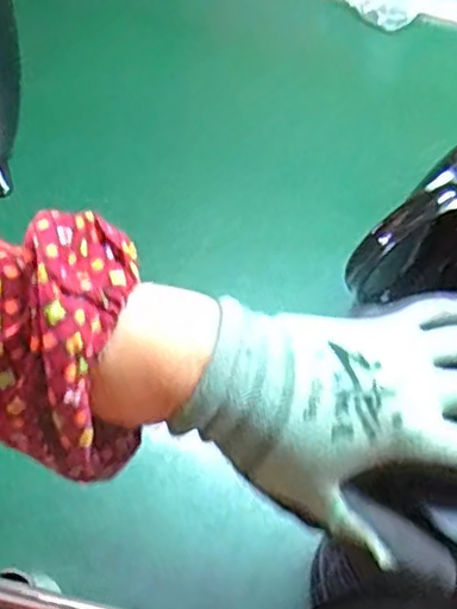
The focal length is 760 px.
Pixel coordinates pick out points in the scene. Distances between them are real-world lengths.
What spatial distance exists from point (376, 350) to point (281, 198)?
80.3 centimetres

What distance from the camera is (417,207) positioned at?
0.467 metres

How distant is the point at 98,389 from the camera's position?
30.0 cm

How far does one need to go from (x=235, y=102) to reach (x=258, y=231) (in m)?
0.195

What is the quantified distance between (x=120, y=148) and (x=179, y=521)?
28.26 inches

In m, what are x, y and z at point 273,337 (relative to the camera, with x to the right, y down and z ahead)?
(0.019, 0.014, 0.327)

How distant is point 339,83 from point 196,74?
7.36 inches

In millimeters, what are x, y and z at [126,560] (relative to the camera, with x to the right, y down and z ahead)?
(-72, 180, 515)

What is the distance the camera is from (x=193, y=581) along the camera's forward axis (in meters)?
0.510

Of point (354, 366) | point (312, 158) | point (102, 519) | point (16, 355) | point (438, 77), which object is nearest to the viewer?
point (16, 355)

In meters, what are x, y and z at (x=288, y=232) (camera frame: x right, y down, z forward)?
(0.088, -0.104, 1.130)

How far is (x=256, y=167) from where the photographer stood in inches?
43.19

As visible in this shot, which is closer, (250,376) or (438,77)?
(250,376)

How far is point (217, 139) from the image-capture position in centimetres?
108.6

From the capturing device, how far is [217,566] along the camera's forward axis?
1.694 ft

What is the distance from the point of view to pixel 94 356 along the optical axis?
299 millimetres

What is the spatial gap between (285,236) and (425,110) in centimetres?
25.8

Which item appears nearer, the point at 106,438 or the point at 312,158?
the point at 106,438

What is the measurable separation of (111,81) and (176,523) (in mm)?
712

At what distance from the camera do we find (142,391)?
0.302 m

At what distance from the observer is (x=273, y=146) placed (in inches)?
42.37

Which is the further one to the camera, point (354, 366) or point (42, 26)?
point (42, 26)

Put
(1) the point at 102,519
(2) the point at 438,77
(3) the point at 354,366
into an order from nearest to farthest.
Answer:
1. (3) the point at 354,366
2. (1) the point at 102,519
3. (2) the point at 438,77
